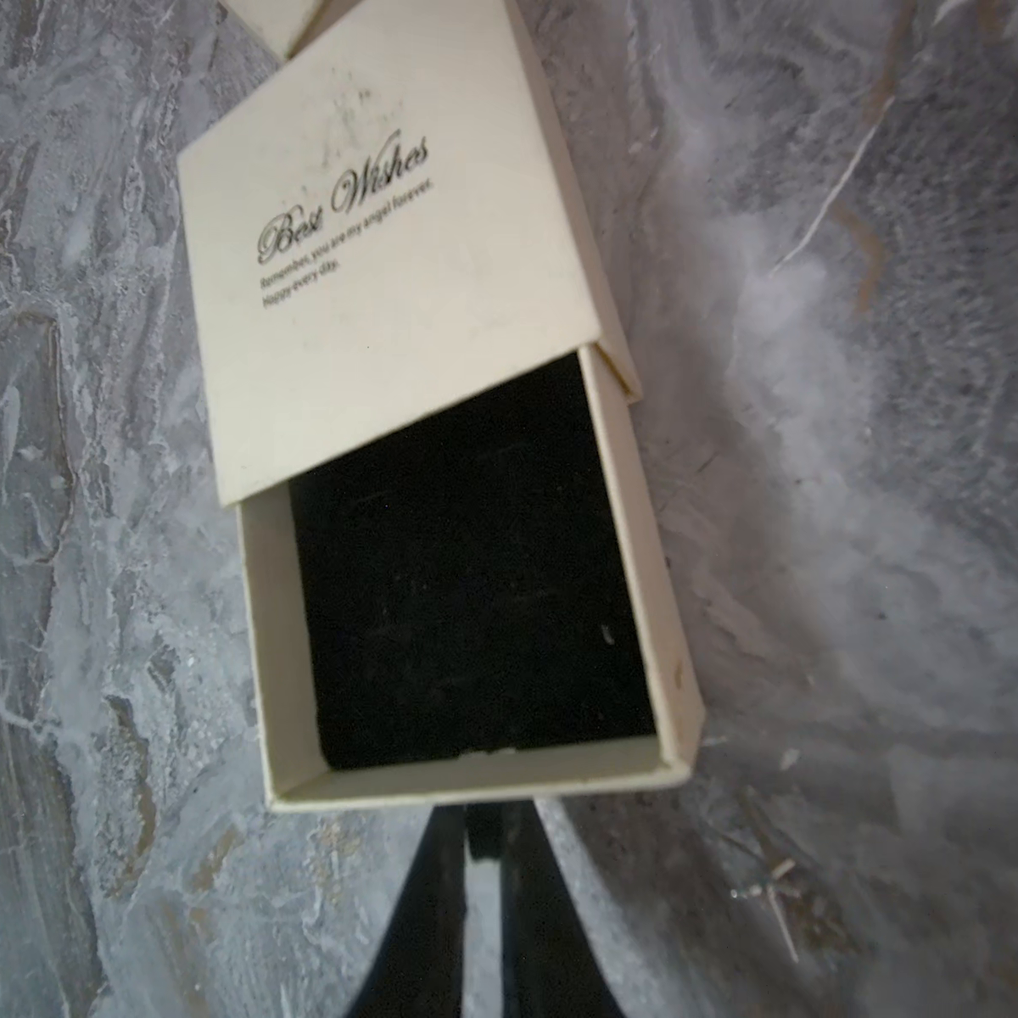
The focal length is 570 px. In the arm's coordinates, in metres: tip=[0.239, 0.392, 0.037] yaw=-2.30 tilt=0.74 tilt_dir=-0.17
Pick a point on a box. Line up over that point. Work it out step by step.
Box: at (472, 655)
Where the gripper would land: (538, 787)
Offset right in the picture ≈ -0.008 m
Offset up in the picture ≈ 0.025 m
Picture right, in the arm's axes = (cos(yaw), sin(yaw)) = (cos(-2.30), sin(-2.30)) = (-0.666, -0.746)
Picture up, in the arm's axes = (-sin(yaw), cos(yaw)) = (0.746, -0.666)
Move = offset right * picture right + offset up * picture up = -0.008 * (-0.666, -0.746) + 0.025 * (0.746, -0.666) = (0.024, -0.011) m
Goal = tip + move = (0.239, 0.392) + (0.024, -0.011) = (0.263, 0.381) m
Length of the move = sqrt(0.024^2 + (-0.011)^2) = 0.026 m
Lined up before the move (within 0.02 m)? 0.026 >= 0.02, so no
